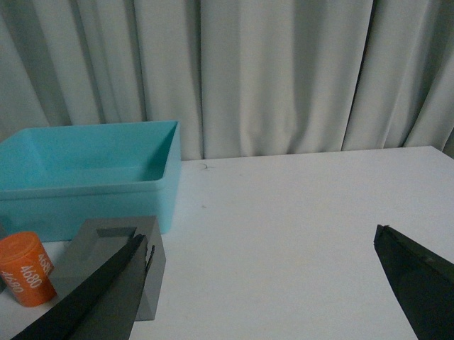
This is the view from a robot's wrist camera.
Compared with the fingertips, the square-recess cube at pixel <87, 257> sits off to the side by 0.160 m to the left.
Aligning the TCP with the cylinder at pixel <25, 268> requires a shift to the left.
Measured from the camera, the square-recess cube at pixel <87, 257> is 0.303 m away.
